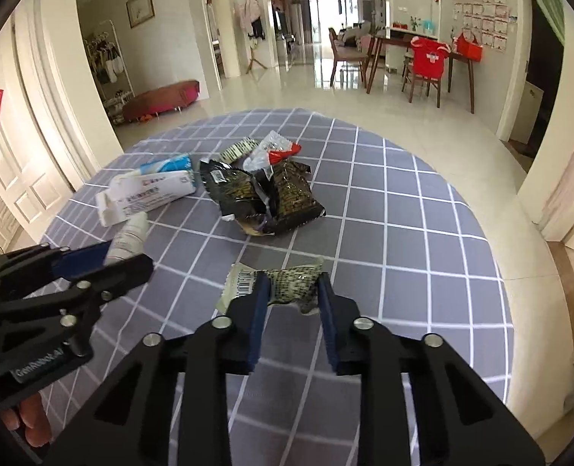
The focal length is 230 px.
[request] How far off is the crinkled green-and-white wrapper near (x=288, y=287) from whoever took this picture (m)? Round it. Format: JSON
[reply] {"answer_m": 0.11}
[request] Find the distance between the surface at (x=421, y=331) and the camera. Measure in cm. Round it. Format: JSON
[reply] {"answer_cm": 11}
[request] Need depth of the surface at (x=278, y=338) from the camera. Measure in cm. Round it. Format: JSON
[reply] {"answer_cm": 12}
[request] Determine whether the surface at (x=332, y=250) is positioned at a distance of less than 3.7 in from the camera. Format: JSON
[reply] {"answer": false}
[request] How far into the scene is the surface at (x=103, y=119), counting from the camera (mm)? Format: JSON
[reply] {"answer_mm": 1113}
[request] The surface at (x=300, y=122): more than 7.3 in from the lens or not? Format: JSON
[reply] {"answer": true}
